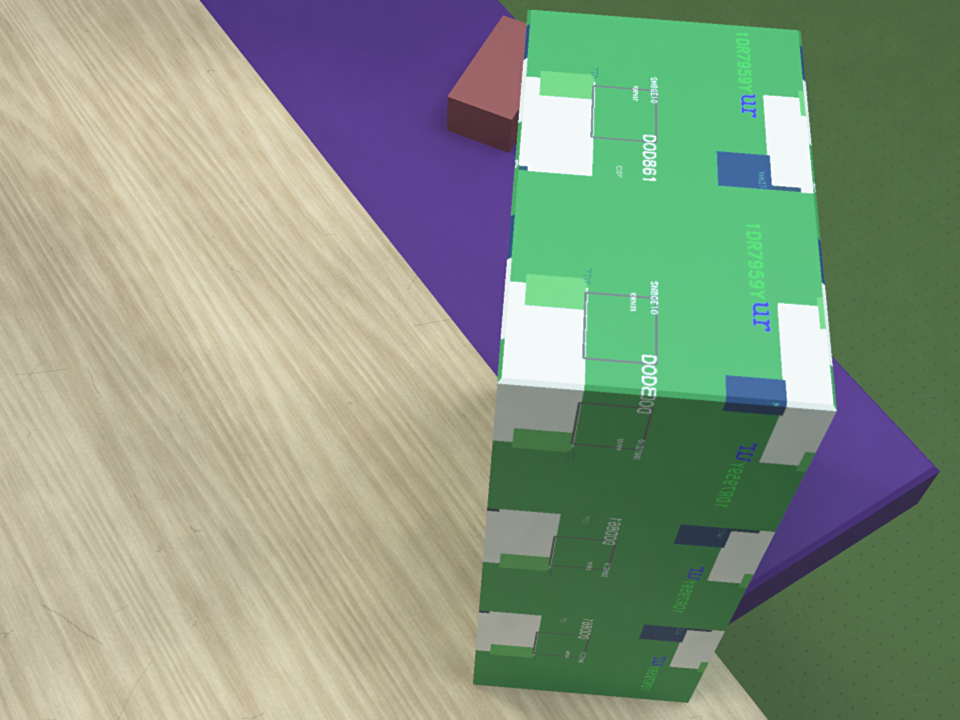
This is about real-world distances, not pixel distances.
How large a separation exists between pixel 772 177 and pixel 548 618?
125 mm

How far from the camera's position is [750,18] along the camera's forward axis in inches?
68.18

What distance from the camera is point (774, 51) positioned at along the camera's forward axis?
28.0cm

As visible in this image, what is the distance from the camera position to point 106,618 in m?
0.37

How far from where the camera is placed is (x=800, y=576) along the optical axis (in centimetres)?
41.2

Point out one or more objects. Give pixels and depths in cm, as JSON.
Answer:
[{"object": "box", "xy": [649, 350], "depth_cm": 23.4}]

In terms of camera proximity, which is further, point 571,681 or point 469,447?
point 469,447

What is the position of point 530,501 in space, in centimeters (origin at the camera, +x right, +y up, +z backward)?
(1.1, -3.0, -26.7)

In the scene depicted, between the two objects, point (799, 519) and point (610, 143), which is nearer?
point (610, 143)

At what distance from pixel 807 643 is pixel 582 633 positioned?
0.97 metres

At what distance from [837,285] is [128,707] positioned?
125.0 centimetres

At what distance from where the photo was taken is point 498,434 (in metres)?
0.24

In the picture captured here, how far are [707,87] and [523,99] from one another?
40 millimetres

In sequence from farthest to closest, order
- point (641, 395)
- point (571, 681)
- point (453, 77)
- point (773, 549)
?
point (453, 77) → point (773, 549) → point (571, 681) → point (641, 395)

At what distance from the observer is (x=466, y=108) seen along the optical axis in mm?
473

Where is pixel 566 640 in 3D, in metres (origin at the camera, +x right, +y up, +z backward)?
(0.022, -0.073, -0.329)

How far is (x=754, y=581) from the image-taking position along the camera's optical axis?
387 mm

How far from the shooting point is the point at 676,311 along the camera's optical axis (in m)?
0.24
